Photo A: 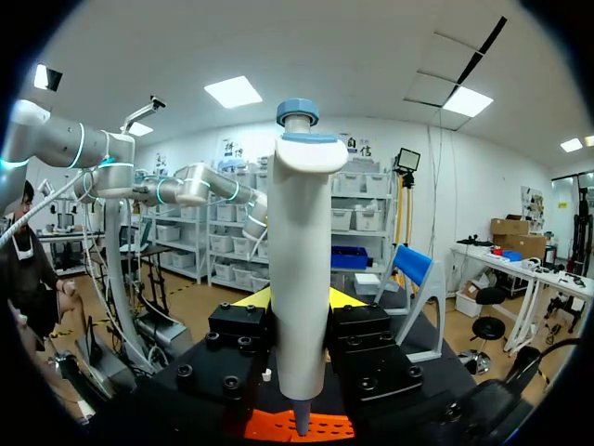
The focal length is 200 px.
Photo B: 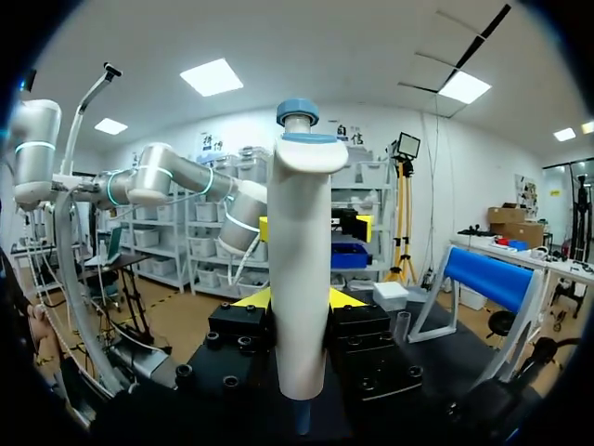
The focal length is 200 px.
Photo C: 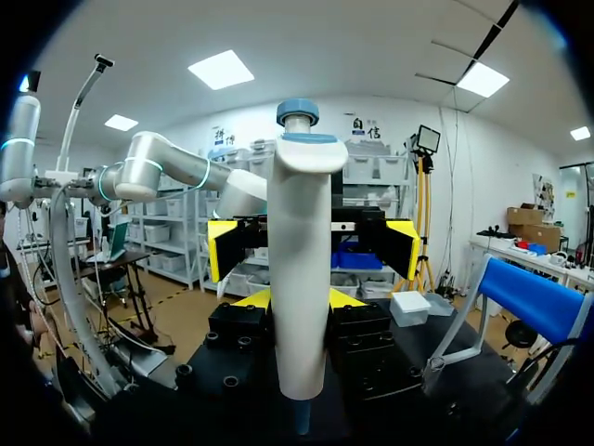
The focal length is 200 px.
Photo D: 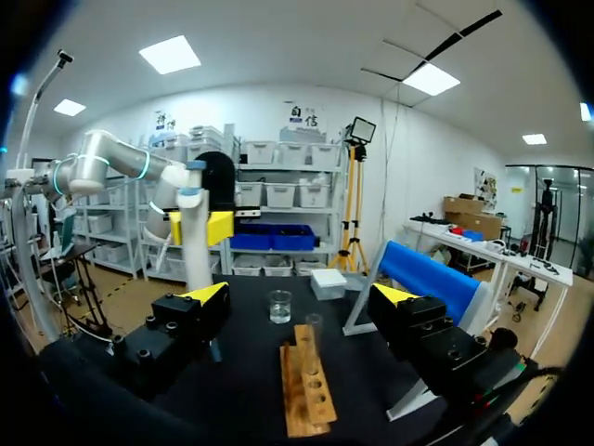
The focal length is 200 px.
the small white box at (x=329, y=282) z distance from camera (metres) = 0.6
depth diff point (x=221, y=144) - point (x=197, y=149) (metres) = 0.3
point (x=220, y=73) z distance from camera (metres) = 1.8
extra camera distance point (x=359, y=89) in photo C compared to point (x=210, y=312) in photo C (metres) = 0.3
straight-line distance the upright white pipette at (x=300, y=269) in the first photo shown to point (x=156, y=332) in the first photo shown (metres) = 1.4
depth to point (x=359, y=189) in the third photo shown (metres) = 2.1
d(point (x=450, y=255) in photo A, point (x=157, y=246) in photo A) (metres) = 3.8
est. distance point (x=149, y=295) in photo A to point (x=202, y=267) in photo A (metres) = 1.0
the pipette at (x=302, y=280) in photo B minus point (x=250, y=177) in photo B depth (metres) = -2.0
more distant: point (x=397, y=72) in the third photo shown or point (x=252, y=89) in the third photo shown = point (x=252, y=89) in the third photo shown
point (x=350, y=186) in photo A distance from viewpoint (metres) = 2.2
